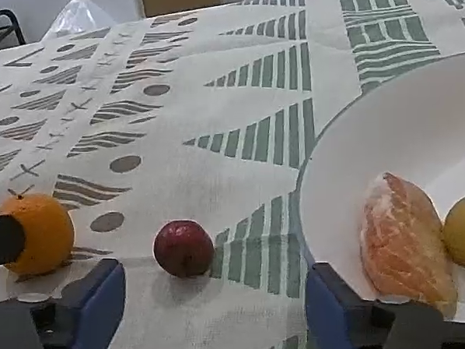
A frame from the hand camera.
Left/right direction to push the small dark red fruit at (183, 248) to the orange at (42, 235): left.
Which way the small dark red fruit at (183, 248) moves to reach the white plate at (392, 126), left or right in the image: right.
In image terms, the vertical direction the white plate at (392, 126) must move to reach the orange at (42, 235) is down.
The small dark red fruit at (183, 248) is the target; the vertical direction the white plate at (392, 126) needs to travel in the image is down.
